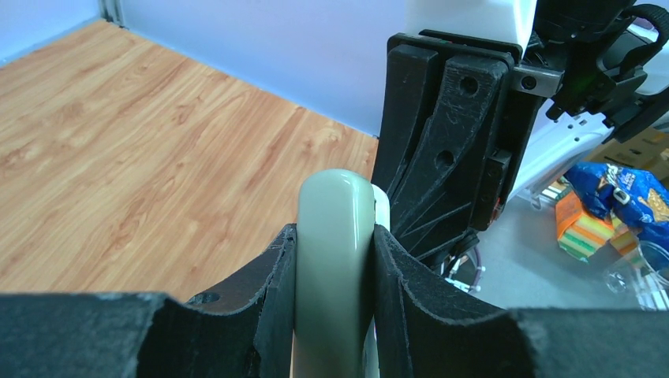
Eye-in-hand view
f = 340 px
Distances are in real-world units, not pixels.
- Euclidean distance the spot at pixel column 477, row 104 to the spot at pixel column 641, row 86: 16.2 cm.
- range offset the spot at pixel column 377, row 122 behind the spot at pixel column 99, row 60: 17.6 cm.
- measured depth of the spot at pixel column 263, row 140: 61.4 cm.
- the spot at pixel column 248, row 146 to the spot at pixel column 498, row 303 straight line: 49.6 cm.
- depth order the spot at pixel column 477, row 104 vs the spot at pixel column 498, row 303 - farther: The spot at pixel column 498, row 303.
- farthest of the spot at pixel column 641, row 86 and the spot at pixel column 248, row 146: The spot at pixel column 248, row 146.
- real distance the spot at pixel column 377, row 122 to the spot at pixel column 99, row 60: 55.2 cm.
